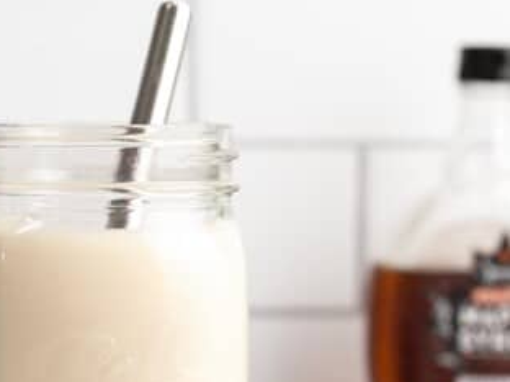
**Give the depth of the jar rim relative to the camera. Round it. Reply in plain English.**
Roughly 91 cm.

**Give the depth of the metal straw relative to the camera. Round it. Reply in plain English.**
Roughly 93 cm.

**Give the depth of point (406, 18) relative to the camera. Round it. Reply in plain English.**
Roughly 134 cm.

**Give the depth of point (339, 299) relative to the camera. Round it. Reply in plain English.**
Roughly 136 cm.

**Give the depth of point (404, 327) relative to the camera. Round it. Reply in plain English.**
Roughly 128 cm.

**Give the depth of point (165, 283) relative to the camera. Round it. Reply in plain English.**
Roughly 91 cm.

